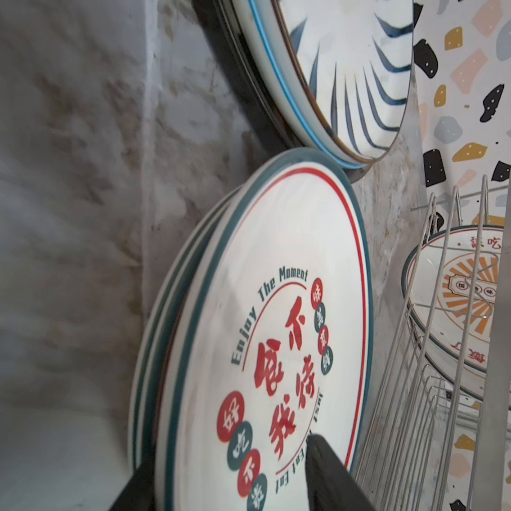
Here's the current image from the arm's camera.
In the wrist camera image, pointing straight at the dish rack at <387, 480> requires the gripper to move down.
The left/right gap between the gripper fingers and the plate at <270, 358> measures 1.7 cm right.
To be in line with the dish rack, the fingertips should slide 19.6 cm right.
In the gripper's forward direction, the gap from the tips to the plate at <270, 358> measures 5.8 cm.
